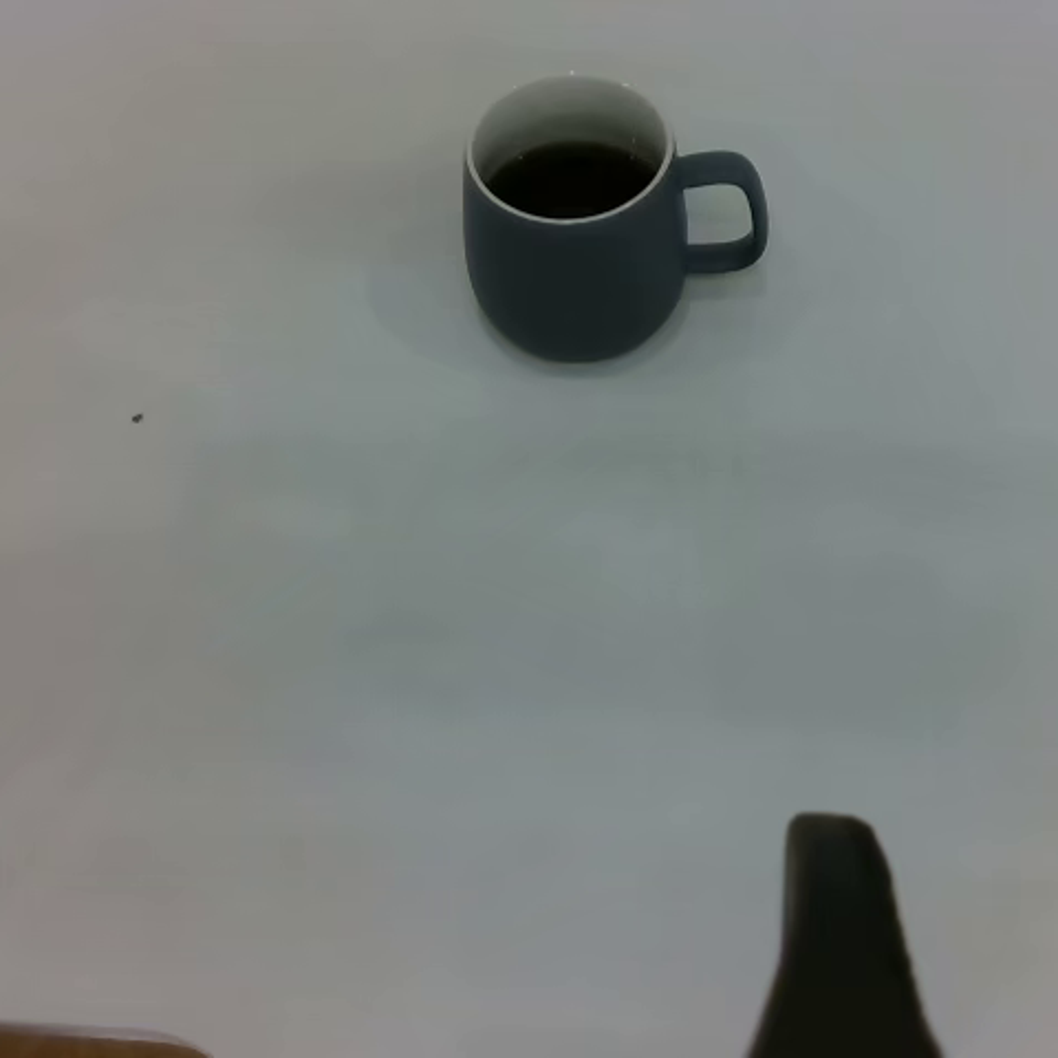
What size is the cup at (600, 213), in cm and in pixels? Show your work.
Physical span ≈ 10.9 cm
Opposite edges: (515, 92), (670, 311)
Span in pixels = √((670 − 515)² + (311 − 92)²) = 268 px
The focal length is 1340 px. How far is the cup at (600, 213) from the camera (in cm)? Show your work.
Distance from the camera = focal length × physical span / span in pixels = 1340 × 10.9 / 268 = 54.5 cm
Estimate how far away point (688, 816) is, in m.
0.478
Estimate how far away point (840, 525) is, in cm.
53.7
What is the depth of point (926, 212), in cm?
61.8
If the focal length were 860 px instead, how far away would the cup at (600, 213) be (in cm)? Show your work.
Distance from the camera = focal length × physical span / span in pixels = 860 × 10.9 / 268 = 35.0 cm
